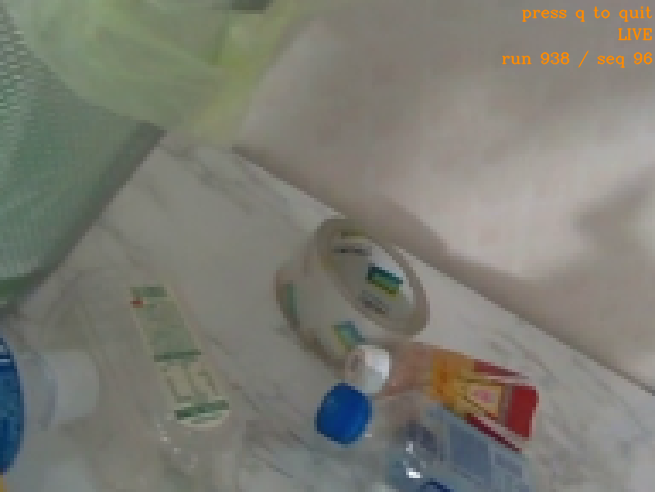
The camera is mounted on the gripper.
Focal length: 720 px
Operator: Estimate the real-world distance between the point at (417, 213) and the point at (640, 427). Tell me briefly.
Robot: Around 357 millimeters.
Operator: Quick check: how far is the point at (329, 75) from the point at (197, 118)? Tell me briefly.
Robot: Looks like 314 millimeters.
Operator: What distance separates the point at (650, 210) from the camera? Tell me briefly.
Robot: 662 millimeters or so.
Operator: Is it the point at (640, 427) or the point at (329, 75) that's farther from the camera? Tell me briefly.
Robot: The point at (640, 427) sits farther back.
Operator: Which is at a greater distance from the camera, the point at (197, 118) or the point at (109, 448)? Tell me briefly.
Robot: The point at (109, 448).
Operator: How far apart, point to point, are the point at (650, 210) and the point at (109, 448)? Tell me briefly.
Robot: It comes to 544 millimeters.
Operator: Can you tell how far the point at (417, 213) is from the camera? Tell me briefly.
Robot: The depth is 650 millimeters.
